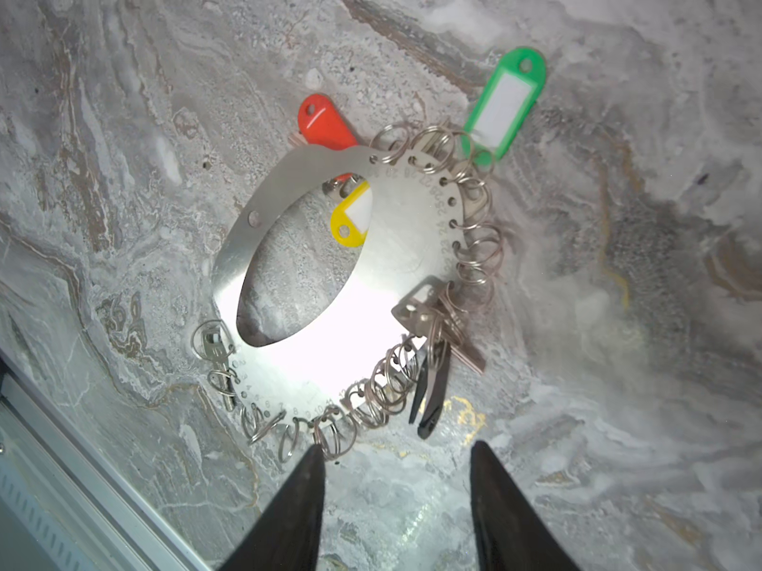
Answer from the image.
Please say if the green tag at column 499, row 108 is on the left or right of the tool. Right!
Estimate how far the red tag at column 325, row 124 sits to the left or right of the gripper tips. Looks like 3.5 centimeters left.
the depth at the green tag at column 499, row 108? The green tag at column 499, row 108 sits about 14.6 centimeters away.
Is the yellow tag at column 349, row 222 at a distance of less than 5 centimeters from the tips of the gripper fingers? Nope.
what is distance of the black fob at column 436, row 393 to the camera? It's 16.5 centimeters away.
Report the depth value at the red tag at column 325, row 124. Roughly 17.2 centimeters.
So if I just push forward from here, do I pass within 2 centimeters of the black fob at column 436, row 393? Nope.
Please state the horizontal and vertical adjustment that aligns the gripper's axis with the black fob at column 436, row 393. Move the gripper 2.2 centimeters right and 3.7 centimeters down.
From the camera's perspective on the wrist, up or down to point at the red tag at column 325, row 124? That's a move up.
